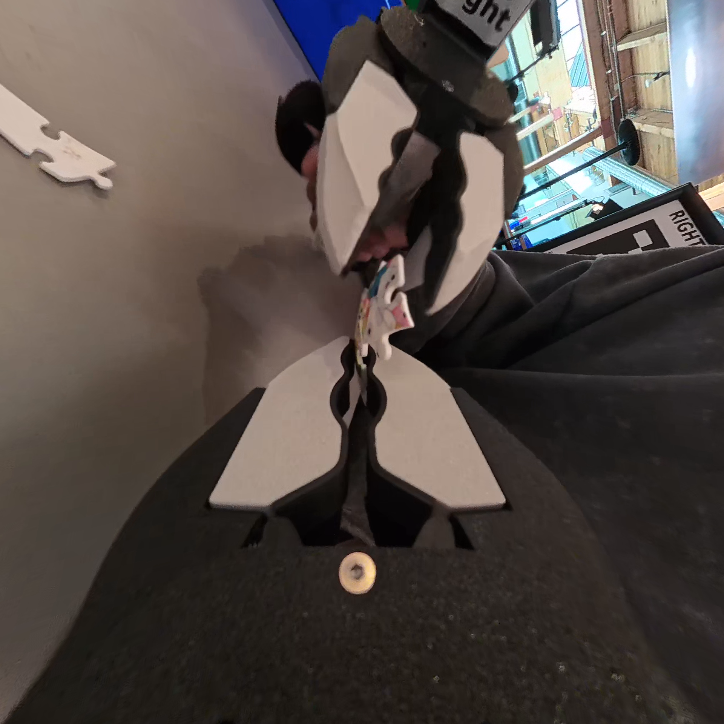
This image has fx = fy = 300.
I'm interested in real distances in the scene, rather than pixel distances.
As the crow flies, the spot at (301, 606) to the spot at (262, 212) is 9.2 inches.
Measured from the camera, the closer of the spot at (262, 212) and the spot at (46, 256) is the spot at (46, 256).
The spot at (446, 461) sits 2.8 inches from the camera.
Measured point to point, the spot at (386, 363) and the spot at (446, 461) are 1.7 inches apart.
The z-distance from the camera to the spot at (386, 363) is 4.2 inches.
